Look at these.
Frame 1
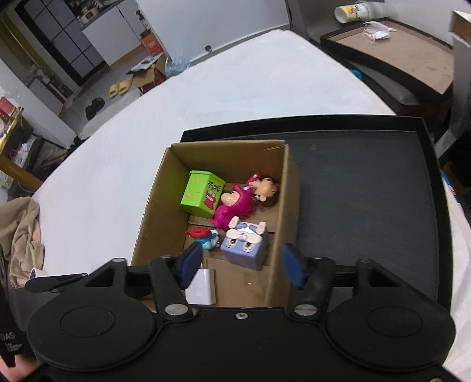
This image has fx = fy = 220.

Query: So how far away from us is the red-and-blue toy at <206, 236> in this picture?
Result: 25.7 centimetres
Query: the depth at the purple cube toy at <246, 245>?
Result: 23.9 centimetres
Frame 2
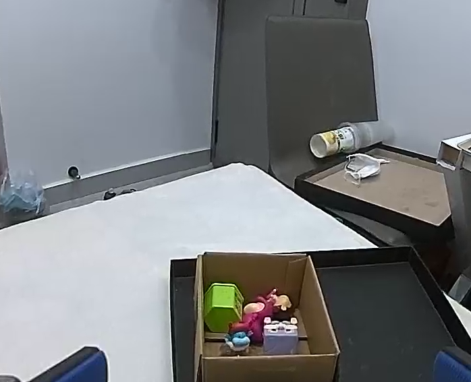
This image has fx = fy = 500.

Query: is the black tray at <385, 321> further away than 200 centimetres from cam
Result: no
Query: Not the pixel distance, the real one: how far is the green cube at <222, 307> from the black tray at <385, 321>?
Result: 25.2 centimetres
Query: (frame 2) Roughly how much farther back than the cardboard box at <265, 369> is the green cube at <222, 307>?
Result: 12.7 centimetres
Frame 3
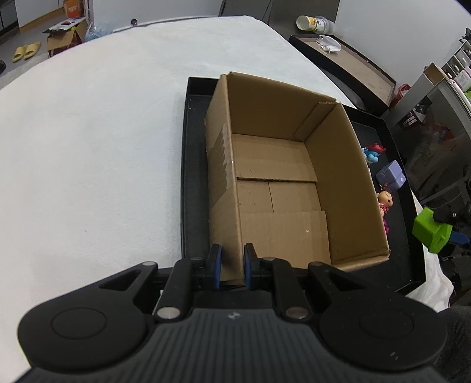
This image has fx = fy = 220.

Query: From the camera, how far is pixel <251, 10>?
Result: 97.0 centimetres
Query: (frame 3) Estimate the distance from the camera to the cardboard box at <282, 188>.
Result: 26.4 centimetres
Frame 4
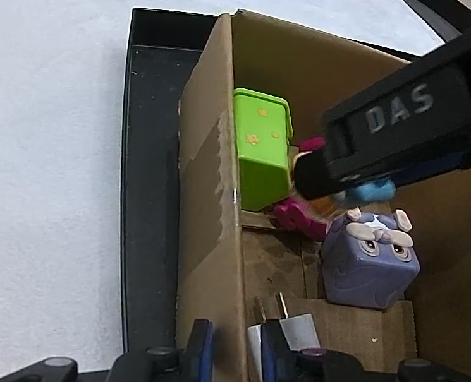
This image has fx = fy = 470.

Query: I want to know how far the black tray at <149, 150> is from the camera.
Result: 29.8 centimetres
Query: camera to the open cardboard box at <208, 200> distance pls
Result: 19.3 centimetres
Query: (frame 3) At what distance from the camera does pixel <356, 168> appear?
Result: 21.5 centimetres
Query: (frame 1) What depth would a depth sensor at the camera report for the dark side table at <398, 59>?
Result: 37.7 centimetres
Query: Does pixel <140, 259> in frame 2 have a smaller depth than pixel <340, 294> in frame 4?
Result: no
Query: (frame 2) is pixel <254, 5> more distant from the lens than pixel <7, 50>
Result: yes
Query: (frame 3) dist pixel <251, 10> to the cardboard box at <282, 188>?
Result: 133.2 centimetres
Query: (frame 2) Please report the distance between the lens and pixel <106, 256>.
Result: 83.9 centimetres
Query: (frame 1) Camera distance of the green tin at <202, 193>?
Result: 27.4 centimetres
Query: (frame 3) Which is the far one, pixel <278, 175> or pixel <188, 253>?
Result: pixel <278, 175>
